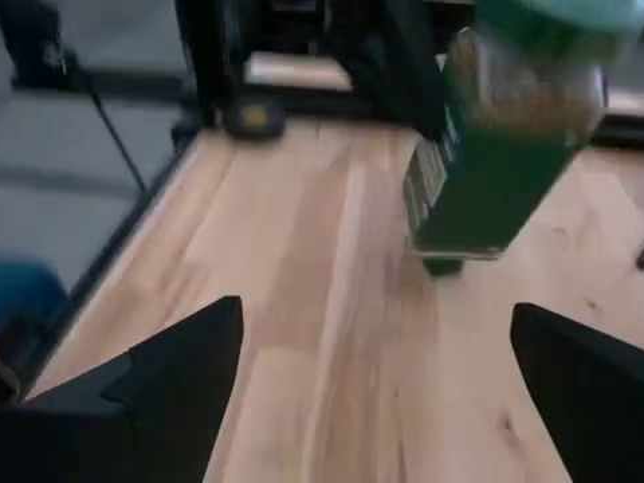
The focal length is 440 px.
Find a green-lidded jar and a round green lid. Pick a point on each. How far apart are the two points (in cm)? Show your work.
Green-lidded jar: at (529, 59), depth ≈ 12.2 cm
Round green lid: at (568, 31), depth ≈ 11.5 cm
Offset in the image plane ≈ 0.9 cm
Depth offset = 12.2 - 11.5 = 0.7 cm
Total distance = √(offset in the image plane² + depth offset²) = √(0.9² + 0.7²) = 1.1 cm
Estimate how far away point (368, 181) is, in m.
0.475
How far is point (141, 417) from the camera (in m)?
0.062
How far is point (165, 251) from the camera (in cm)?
38.2
